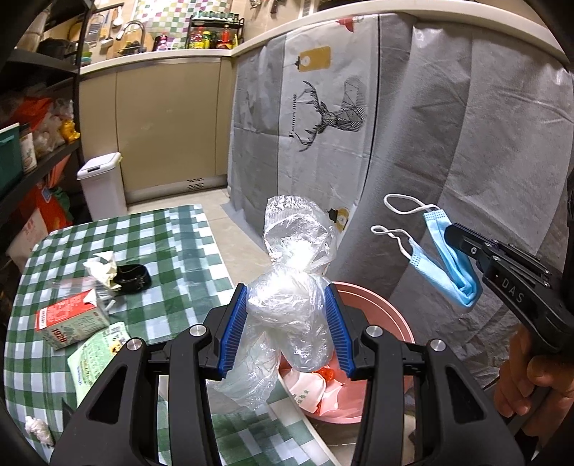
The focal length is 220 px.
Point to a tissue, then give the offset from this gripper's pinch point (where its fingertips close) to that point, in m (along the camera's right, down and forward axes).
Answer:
[102,267], offset (-0.270, 0.015, 0.105)

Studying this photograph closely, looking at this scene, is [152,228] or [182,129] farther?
[182,129]

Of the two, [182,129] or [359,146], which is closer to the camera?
[359,146]

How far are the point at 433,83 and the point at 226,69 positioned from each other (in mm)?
1048

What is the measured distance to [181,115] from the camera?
905 millimetres

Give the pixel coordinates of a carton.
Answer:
(68, 323)

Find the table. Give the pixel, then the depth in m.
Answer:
[161,244], 0.362 m

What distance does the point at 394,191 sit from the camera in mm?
322

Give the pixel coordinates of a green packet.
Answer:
(97, 353)

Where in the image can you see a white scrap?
(36, 428)

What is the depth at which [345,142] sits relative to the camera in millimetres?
427

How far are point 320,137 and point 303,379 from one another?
53.7cm

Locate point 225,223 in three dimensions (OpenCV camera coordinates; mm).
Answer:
(-292, -49, 1005)

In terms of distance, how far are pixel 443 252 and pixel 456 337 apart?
0.777ft

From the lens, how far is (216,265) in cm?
34.1

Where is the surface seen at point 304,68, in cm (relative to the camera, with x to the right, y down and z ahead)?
(4.2, -41.0, 43.4)

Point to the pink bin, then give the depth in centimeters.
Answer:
(377, 308), 36.5 centimeters

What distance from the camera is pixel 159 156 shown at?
0.967m

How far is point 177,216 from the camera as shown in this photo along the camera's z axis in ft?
1.452

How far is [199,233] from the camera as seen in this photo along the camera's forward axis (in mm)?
406

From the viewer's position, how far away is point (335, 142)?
0.448 meters

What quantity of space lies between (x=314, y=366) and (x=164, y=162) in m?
1.208

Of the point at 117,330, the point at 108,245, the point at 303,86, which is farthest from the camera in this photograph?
the point at 303,86
